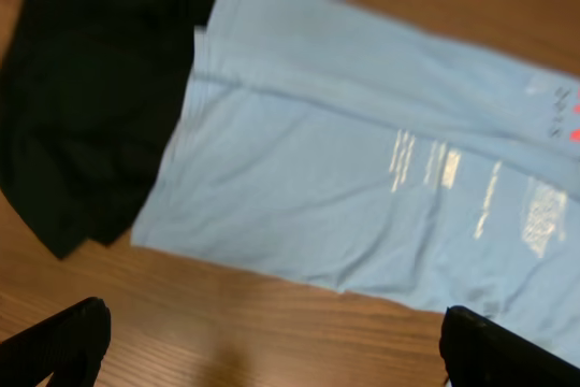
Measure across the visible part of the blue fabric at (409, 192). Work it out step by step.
Actual span ≈ 31.7 cm
Edges: (380, 296), (453, 42)
Apparent span = √((453 − 380)² + (296 − 42)²) = 264 px
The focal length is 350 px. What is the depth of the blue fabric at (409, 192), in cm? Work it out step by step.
Depth = focal length × actual span ÷ apparent span = 350 × 31.7 ÷ 264 = 42.0 cm
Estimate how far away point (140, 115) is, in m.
0.372
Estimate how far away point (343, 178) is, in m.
0.405
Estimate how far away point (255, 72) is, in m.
0.399
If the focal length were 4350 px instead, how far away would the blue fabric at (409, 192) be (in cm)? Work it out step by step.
Depth = focal length × actual span ÷ apparent span = 4350 × 31.7 ÷ 264 = 522.3 cm
